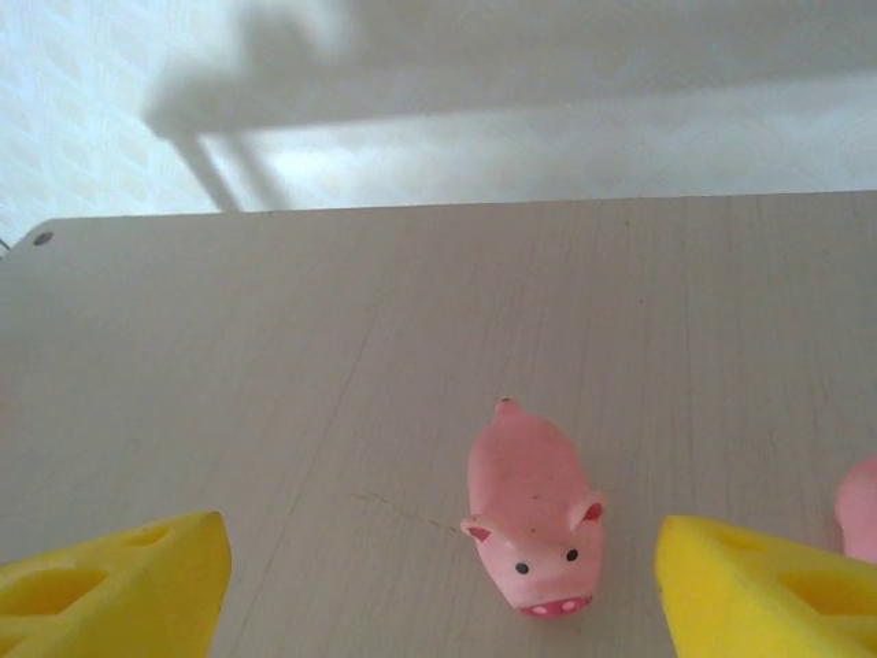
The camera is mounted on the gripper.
Were the pink toy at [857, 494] exchanged with an item placed at the very middle of the picture, in which direction, left or right, would the item be carried? right
To bring the pink toy into the middle of the view after focusing on the pink pig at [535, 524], should I tell the operator to pan left or right? right
